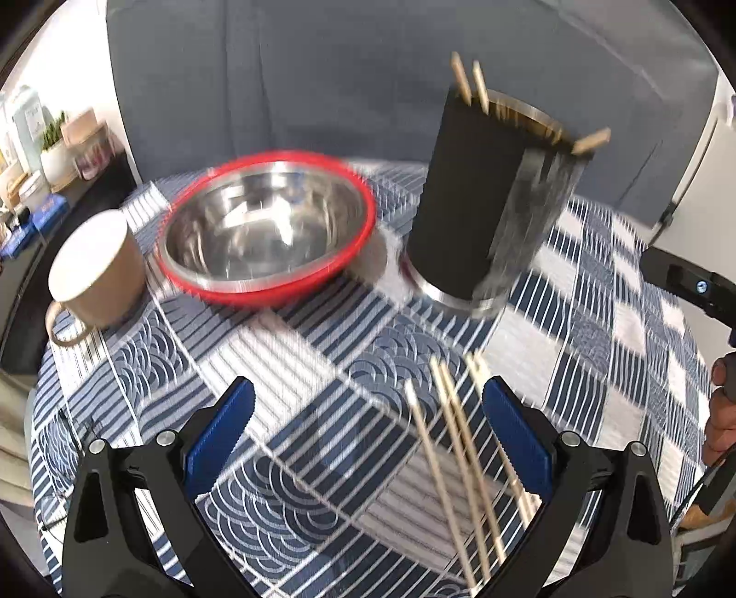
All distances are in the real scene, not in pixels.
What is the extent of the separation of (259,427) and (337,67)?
1.183 feet

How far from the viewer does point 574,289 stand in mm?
274

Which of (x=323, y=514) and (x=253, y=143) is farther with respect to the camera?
(x=253, y=143)

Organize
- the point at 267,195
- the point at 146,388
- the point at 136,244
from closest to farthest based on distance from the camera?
the point at 146,388 < the point at 136,244 < the point at 267,195

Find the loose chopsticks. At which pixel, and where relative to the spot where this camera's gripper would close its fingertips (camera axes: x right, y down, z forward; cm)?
(460,465), offset (6.2, 7.5, 2.7)

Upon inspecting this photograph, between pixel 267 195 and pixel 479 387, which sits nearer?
pixel 479 387

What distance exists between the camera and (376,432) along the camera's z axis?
0.170m

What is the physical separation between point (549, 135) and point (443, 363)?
200 millimetres

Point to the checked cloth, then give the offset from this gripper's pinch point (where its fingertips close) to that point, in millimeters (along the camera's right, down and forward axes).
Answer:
[294, 363], offset (-51, 10, 62)

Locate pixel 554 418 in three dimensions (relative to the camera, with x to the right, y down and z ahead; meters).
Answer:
(0.154, 0.098, 0.180)

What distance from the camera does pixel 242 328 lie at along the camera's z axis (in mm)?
202

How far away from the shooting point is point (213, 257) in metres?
0.210

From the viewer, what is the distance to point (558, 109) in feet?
0.899

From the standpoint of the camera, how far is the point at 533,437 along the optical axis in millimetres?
67

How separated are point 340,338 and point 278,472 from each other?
4.17 inches

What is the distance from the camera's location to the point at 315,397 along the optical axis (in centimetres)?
18.0

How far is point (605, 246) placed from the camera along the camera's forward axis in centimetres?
34.6

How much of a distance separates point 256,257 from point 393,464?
0.194m

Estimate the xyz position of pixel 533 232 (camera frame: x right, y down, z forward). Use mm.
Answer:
(109, -44, 158)
